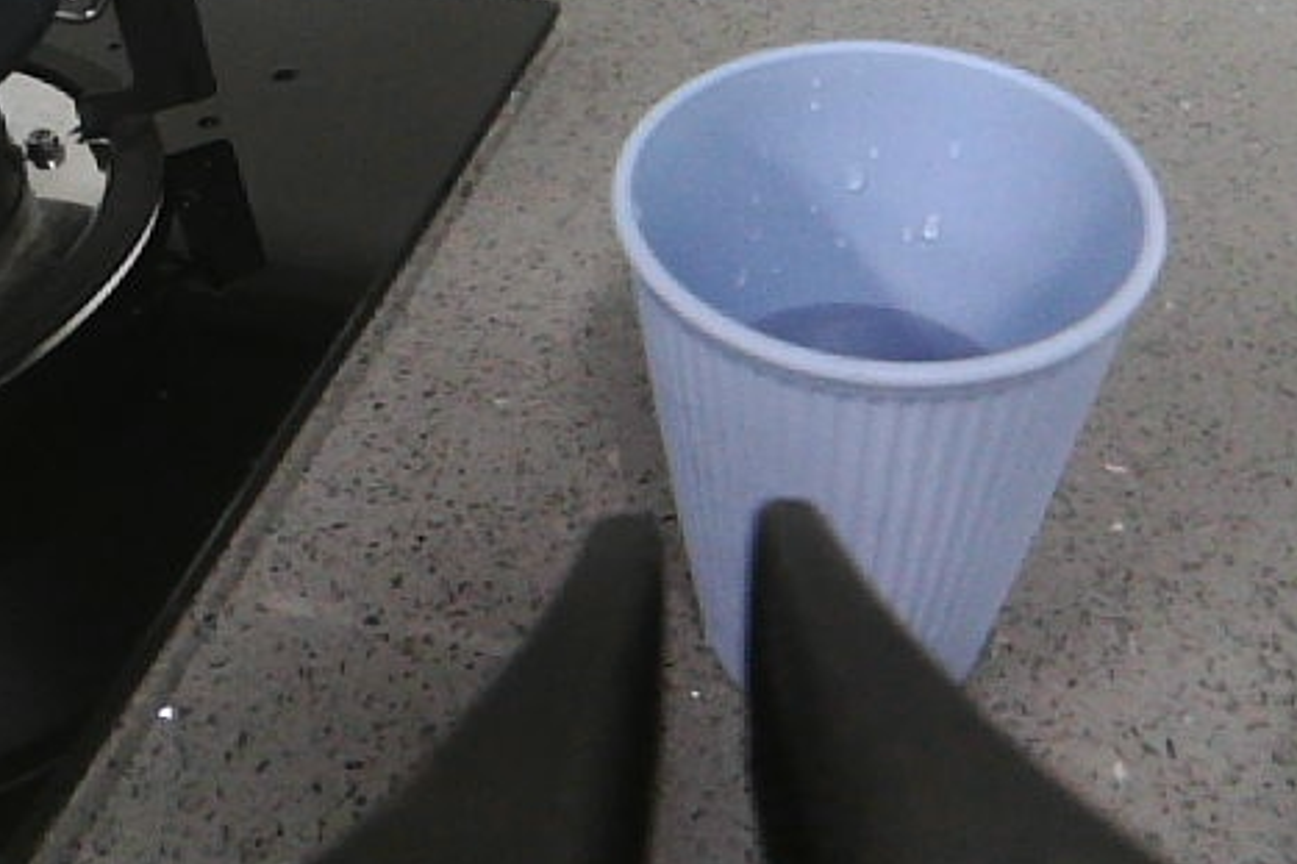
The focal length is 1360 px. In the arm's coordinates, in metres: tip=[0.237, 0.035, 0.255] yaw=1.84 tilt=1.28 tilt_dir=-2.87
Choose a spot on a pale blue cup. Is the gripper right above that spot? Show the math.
Pale blue cup: pixel (895, 326)
Spot straight below the gripper: (718, 610)
Gap right in the picture ~ 0.035 m
Gap up in the picture ~ 0.122 m
Picture right, in the arm's axes = (cos(yaw), sin(yaw)) = (cos(1.84), sin(1.84)) = (-0.266, 0.964)
Picture up, in the arm's axes = (-sin(yaw), cos(yaw)) = (-0.964, -0.266)
Move = gap right * picture right + gap up * picture up = 0.035 * (-0.266, 0.964) + 0.122 * (-0.964, -0.266) = (-0.127, 0.001) m
New position = tip + move = (0.237, 0.035) + (-0.127, 0.001) = (0.110, 0.036) m
Length of the move = sqrt((-0.127)**2 + 0.001**2) = 0.127 m
Lined up (within 0.02 m)? 0.127 >= 0.02, so no
